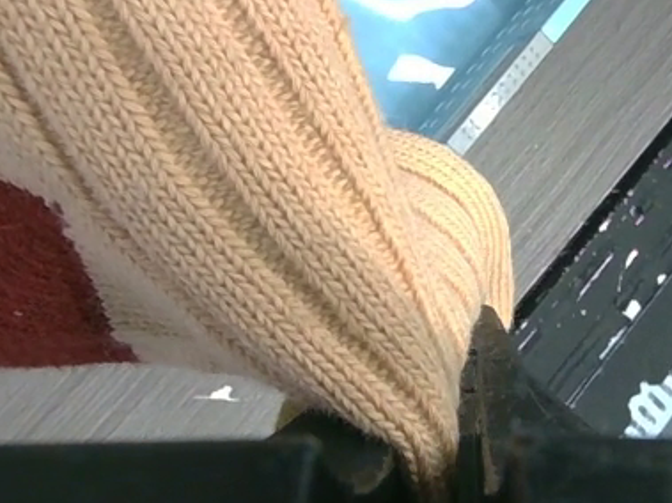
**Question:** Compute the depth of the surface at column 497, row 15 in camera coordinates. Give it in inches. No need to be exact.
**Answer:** The camera is 18 in from the surface at column 497, row 15.

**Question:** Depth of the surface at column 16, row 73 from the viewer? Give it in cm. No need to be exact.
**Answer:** Around 7 cm.

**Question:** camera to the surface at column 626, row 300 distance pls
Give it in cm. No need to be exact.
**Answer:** It's 48 cm away.

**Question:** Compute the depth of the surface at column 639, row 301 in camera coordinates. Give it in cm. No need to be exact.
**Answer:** About 49 cm.

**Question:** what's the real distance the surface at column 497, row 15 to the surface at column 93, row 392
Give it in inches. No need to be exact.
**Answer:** 12 in

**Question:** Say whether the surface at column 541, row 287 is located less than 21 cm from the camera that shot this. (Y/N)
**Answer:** N

